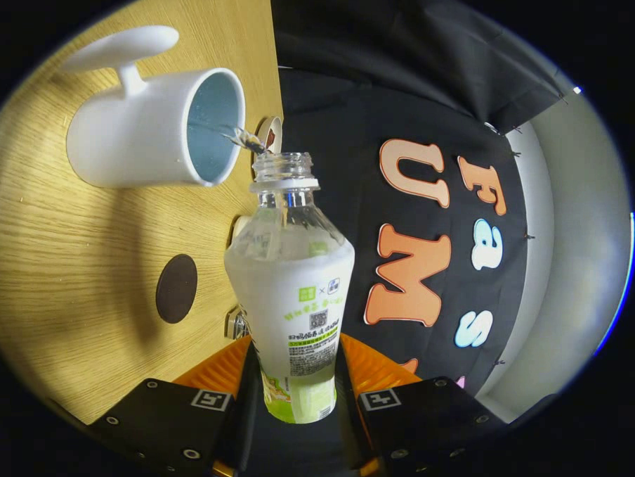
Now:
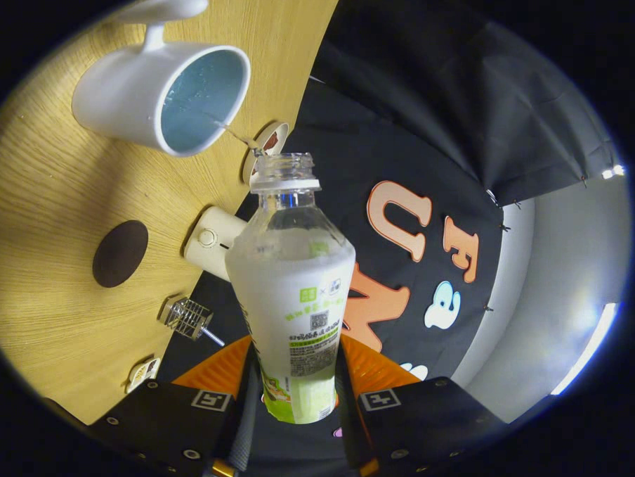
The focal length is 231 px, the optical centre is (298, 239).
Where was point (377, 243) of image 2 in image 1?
[403, 200]
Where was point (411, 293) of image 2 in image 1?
[451, 240]
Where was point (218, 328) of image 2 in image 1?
hidden
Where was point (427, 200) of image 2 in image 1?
[434, 146]
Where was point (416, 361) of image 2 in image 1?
[479, 307]
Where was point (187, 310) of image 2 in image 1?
hidden
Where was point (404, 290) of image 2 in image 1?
[444, 238]
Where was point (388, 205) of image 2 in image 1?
[400, 162]
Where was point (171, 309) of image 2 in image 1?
[235, 323]
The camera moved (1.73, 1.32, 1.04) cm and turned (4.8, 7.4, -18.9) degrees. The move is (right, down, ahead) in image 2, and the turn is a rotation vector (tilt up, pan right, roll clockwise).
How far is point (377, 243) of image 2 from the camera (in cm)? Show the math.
Match in image 1: (403, 200)
Lens distortion: too large to triangulate
Depth by eye ≈ 79.4 cm
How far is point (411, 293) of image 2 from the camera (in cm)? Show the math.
Match in image 1: (451, 240)
Lens distortion: too large to triangulate
Depth by eye ≈ 78.3 cm
